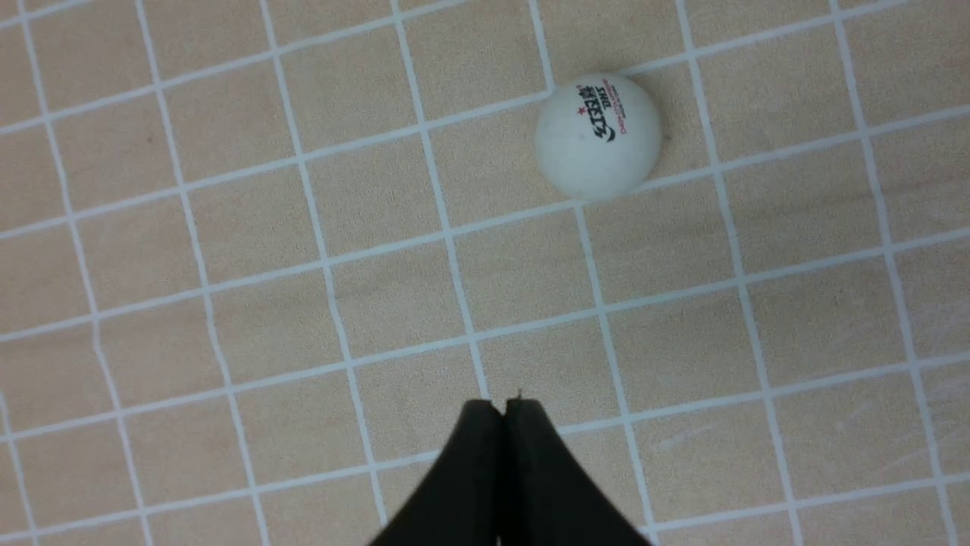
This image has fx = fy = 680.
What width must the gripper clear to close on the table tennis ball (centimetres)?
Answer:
3.8
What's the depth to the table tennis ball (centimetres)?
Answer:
20.1
